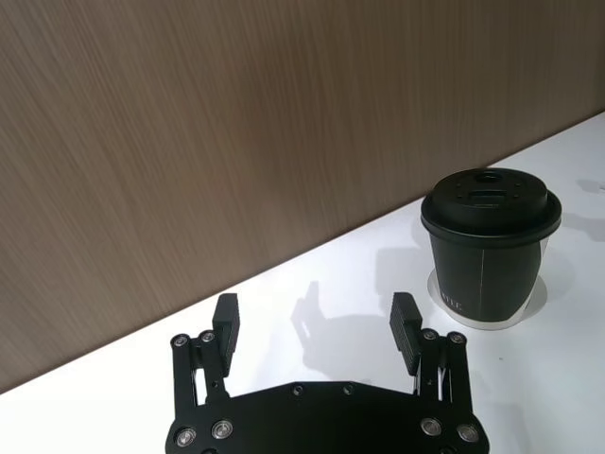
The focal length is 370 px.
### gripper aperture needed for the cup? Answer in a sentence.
Side to side, the width of the cup is about 8.6 centimetres.

